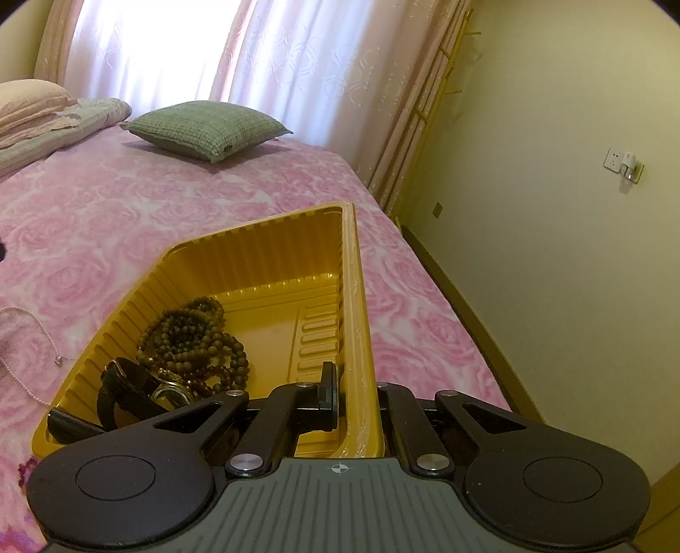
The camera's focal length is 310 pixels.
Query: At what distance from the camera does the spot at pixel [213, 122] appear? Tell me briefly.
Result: Somewhere near 72.9cm.
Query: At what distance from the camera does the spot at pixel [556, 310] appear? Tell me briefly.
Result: Somewhere near 104.8cm.
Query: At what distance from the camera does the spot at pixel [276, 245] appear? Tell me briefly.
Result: Somewhere near 30.6cm.
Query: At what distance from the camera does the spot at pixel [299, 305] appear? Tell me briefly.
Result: Somewhere near 26.2cm.
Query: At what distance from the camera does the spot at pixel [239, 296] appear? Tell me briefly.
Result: Somewhere near 31.6cm.
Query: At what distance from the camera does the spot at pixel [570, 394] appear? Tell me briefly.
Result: Somewhere near 92.1cm.
